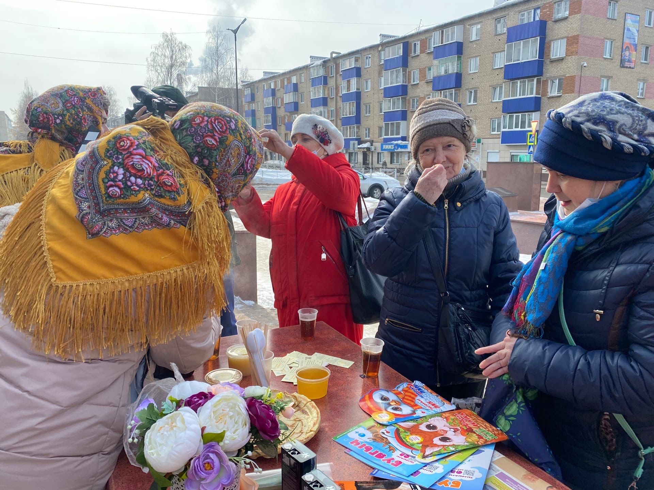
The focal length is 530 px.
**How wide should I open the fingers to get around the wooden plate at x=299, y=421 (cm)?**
22.7 cm.

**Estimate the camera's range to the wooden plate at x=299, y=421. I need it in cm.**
147.1 cm.

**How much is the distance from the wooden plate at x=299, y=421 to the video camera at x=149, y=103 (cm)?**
168.2 cm.

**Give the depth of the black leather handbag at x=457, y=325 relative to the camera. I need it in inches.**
74.3 in.

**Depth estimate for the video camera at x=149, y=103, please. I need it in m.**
2.462 m.

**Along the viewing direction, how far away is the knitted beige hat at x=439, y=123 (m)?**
1.996 m.

